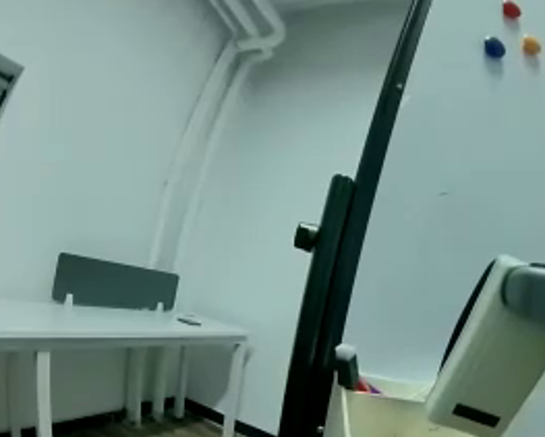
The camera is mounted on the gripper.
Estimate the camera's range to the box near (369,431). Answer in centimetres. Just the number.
18.8
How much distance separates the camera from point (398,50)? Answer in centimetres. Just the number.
31.4
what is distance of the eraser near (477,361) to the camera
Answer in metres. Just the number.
0.124
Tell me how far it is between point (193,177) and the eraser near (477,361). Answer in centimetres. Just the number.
259.1
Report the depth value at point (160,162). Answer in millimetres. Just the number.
2323
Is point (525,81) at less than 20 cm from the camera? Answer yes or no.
no
